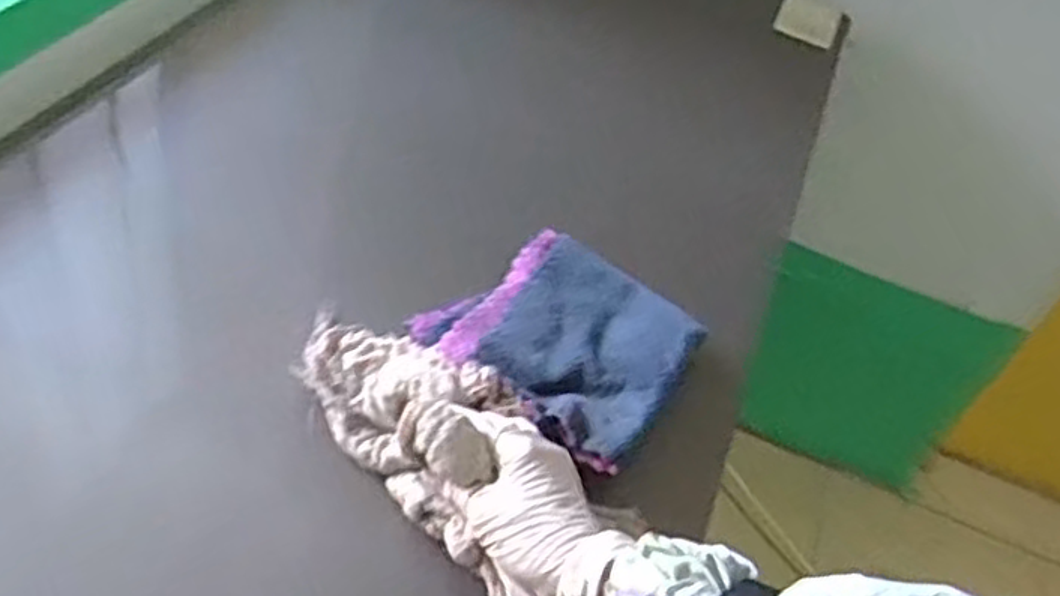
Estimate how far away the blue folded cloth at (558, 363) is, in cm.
69.5
